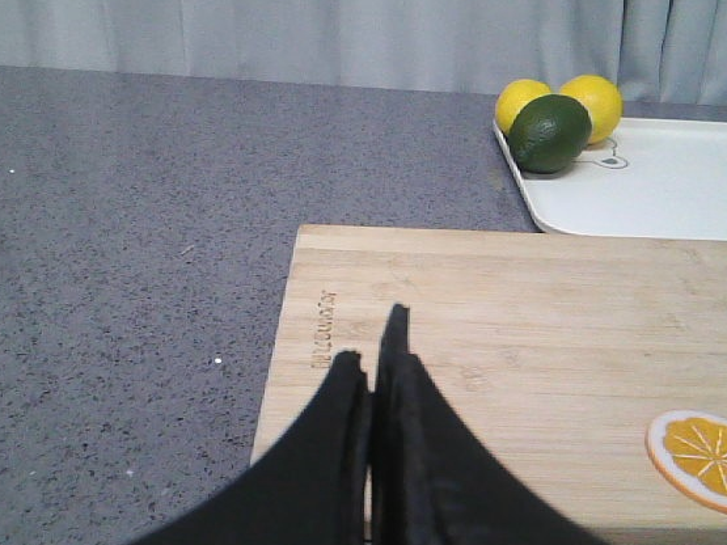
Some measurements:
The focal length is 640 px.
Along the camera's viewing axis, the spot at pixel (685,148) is 655 millimeters out.
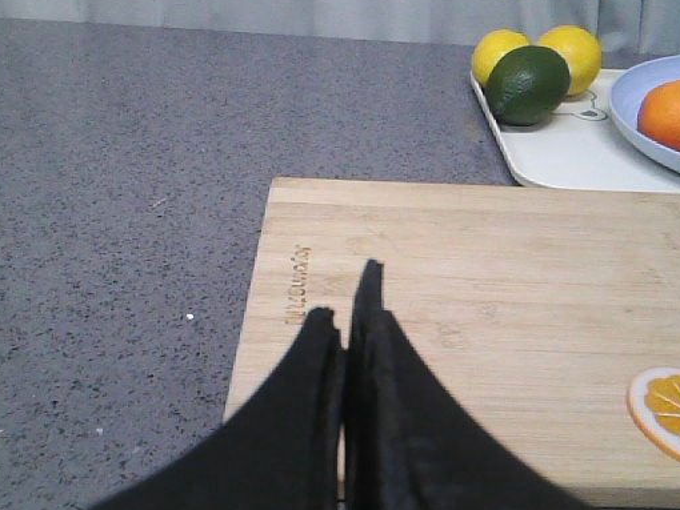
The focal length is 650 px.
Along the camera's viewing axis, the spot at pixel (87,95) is 602 millimeters out.
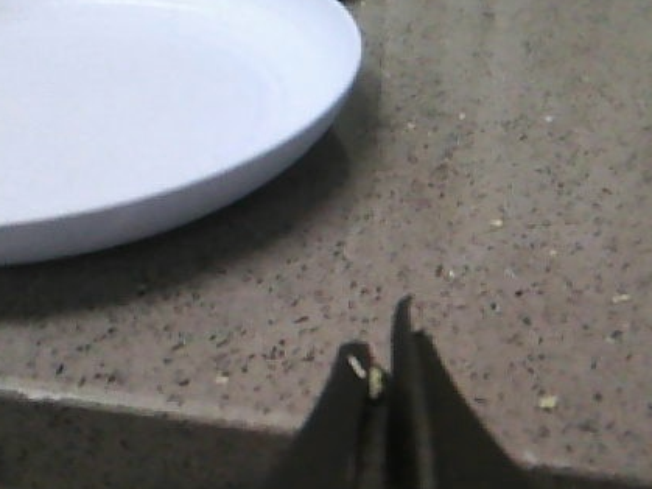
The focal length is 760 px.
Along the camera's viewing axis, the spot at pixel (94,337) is 202 millimeters out.
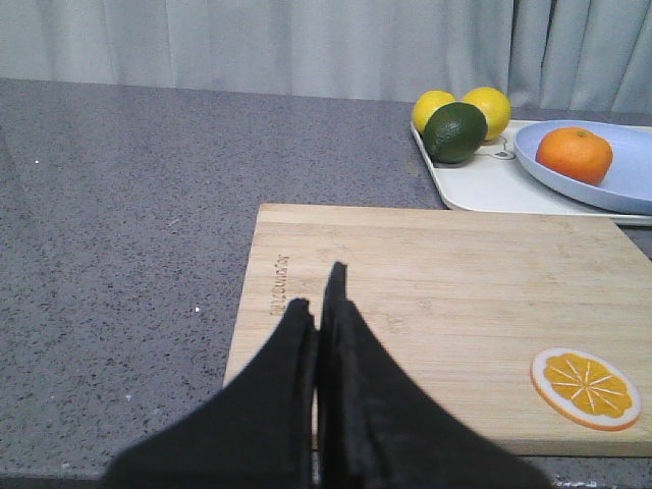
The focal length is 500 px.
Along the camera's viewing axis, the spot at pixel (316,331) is 121 millimeters out.
